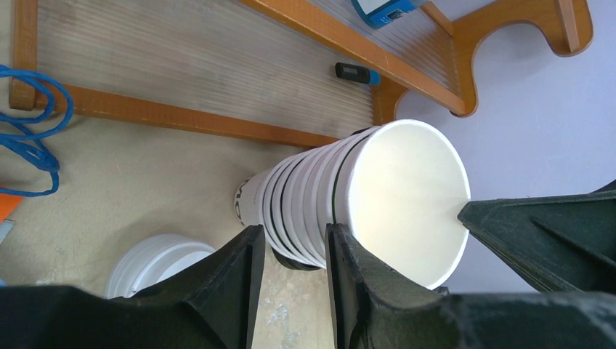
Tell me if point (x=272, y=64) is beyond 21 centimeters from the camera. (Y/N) Y.
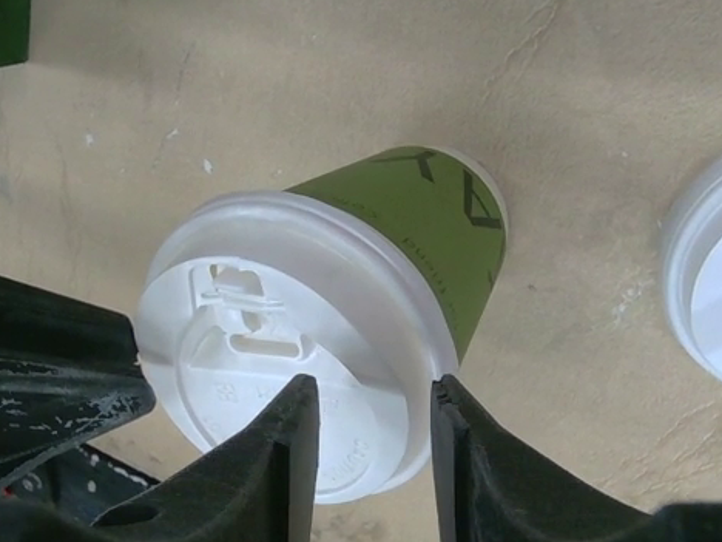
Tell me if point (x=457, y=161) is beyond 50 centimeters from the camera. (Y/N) N.
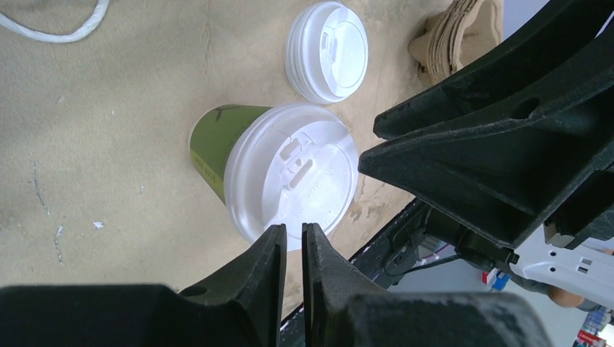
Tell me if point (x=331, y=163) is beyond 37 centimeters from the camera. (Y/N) N.
